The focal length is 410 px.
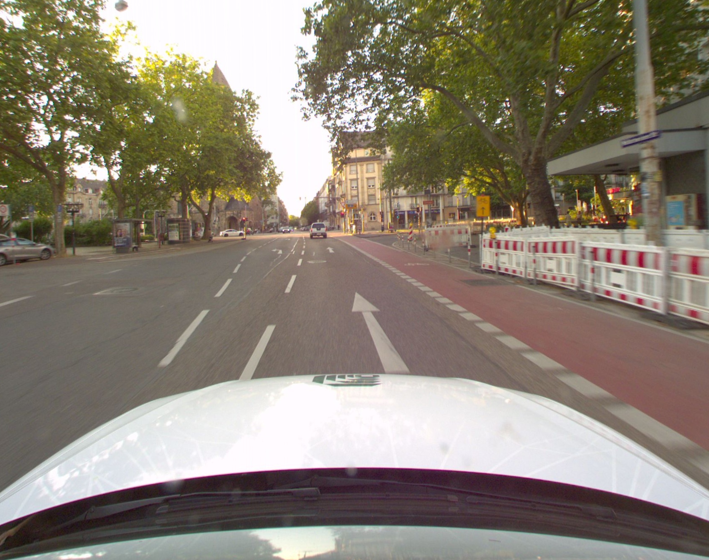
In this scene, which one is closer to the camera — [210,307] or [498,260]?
[210,307]

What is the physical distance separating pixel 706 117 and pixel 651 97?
9.40 feet

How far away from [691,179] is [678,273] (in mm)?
7086

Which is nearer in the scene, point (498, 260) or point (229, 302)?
point (229, 302)

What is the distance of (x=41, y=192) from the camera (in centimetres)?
6664

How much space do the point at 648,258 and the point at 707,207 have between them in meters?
6.42

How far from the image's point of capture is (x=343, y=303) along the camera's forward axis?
25.7 ft

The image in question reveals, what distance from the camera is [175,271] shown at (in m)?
14.1

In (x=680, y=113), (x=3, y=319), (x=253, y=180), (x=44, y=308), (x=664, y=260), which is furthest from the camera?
(x=253, y=180)

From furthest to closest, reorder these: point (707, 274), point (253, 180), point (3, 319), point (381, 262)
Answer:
point (253, 180) → point (381, 262) → point (3, 319) → point (707, 274)

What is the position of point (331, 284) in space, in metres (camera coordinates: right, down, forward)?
(-0.59, 0.07, 10.32)

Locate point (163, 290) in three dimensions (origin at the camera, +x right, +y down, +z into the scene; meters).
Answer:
(-4.63, 0.23, 9.84)

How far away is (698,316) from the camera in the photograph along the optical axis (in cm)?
587

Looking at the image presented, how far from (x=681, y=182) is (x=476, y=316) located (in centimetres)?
914

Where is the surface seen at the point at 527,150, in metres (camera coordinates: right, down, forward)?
(7.21, -5.37, 16.80)

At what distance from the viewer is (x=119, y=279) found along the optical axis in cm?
1221

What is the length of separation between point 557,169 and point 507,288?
7408 mm

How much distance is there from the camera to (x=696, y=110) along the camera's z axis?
1051 cm

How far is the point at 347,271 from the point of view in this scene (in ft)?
42.2

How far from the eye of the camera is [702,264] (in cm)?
570

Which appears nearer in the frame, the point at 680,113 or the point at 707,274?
the point at 707,274

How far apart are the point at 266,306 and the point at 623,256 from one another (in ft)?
20.6

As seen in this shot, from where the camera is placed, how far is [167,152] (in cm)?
2963
